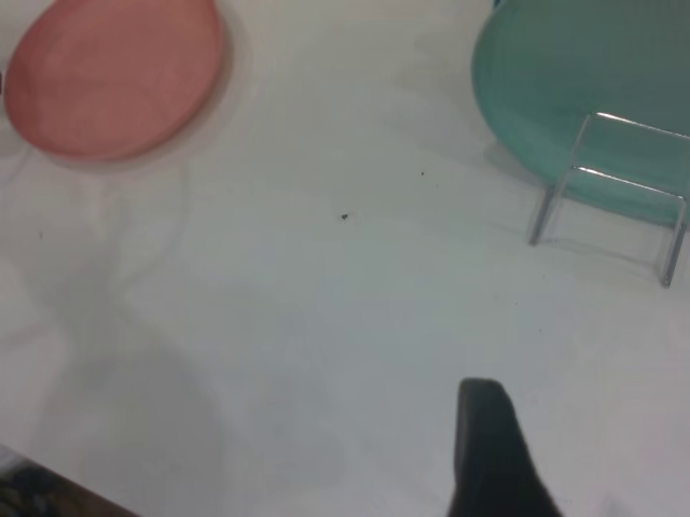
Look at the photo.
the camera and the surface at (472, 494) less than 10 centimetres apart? yes
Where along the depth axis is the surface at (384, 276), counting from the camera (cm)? 46.1 centimetres
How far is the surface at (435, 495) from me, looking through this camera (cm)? 39.8 centimetres
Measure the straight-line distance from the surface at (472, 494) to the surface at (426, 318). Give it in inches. 14.1 inches
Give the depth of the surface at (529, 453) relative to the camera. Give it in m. 0.397 metres
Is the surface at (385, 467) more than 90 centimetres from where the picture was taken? no
